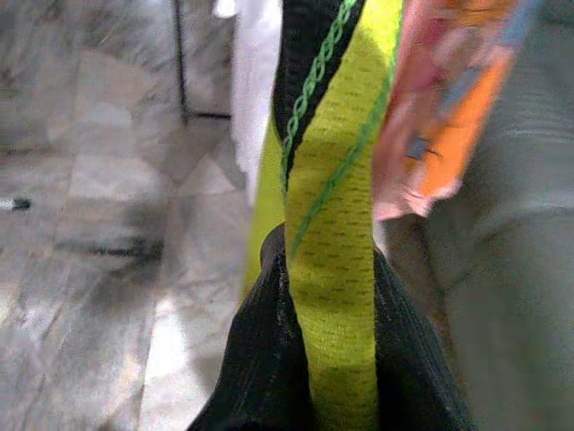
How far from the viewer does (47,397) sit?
0.726 metres

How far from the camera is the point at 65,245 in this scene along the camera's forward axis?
2.925 ft

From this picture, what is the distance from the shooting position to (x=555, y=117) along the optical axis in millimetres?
767

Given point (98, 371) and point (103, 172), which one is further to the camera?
point (103, 172)

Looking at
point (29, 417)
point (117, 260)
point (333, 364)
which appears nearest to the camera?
point (333, 364)

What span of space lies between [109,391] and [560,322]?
80.2cm

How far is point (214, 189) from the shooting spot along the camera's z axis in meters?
1.016

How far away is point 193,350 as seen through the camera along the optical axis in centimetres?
79.4

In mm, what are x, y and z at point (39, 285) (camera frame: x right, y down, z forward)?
(-570, 164, 837)

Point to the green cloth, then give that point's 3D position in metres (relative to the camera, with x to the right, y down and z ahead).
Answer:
(334,268), at (0.007, 0.008, 0.055)

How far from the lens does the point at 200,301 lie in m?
0.843

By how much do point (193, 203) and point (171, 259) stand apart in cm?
17.0

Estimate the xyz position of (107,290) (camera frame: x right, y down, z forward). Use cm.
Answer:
(-41.7, 17.8, 84.2)

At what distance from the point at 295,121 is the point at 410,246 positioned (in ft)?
3.066

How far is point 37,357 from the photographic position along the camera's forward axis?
76.0cm

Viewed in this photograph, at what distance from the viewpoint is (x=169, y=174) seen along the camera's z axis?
1.039m

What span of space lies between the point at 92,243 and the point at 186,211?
0.238 meters

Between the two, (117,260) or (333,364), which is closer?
(333,364)
